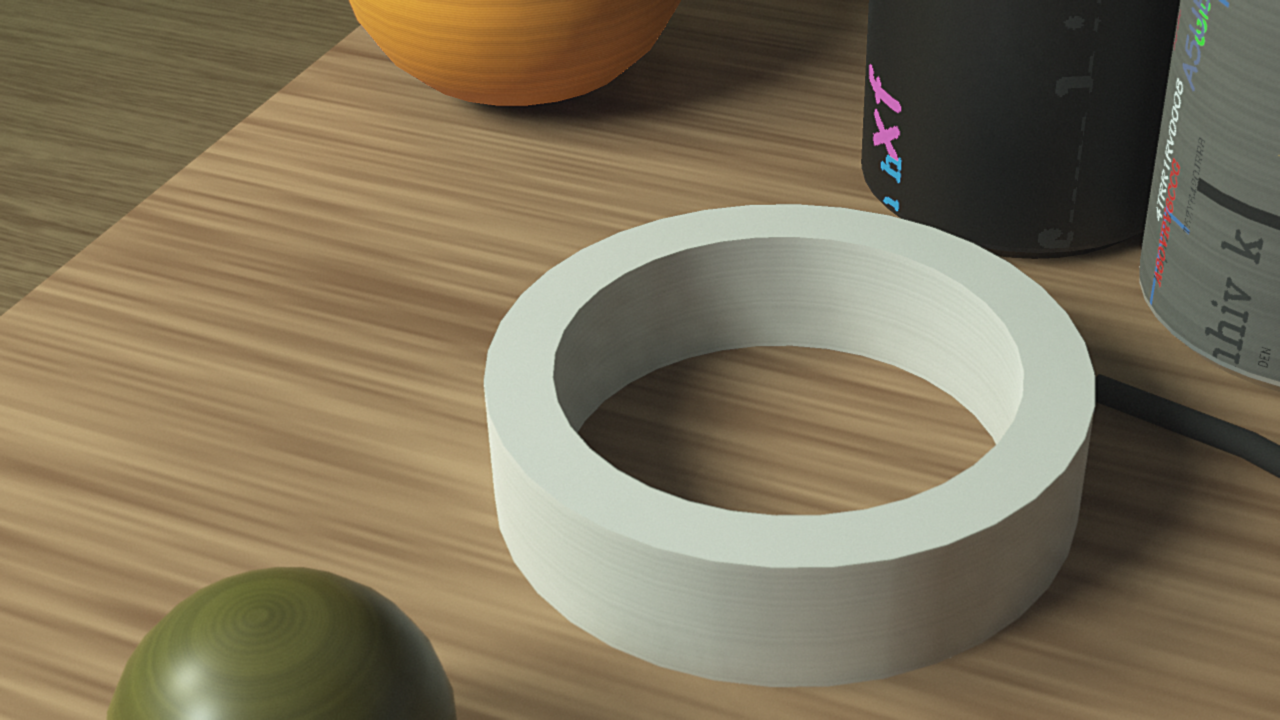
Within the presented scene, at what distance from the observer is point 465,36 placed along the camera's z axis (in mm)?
385

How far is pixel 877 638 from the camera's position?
0.27 metres

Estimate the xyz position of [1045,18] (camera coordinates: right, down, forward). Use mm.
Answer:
(73, -61, 331)

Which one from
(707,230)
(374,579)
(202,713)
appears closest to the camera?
(202,713)

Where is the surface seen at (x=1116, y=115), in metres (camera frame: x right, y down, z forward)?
(0.089, -0.046, 0.344)

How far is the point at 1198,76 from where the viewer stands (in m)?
0.31

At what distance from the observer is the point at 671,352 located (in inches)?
13.37

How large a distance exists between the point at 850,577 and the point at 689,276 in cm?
8.6

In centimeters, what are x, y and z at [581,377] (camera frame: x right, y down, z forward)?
(-1.0, 0.3, 32.2)

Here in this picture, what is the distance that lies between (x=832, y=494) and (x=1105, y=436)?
50 mm

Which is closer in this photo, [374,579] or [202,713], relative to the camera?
[202,713]

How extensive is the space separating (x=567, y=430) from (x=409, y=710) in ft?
0.23

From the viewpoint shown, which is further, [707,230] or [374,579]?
[707,230]

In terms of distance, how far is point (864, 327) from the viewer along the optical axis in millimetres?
338

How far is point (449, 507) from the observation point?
12.21 inches

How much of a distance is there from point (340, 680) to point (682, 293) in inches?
5.12

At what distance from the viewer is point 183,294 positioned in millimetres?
364

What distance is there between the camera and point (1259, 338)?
0.32m

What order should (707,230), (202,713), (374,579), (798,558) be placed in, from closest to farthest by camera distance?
1. (202,713)
2. (798,558)
3. (374,579)
4. (707,230)

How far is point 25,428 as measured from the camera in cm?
33.1

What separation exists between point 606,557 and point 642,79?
0.612 feet

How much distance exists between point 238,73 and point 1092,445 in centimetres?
167.7
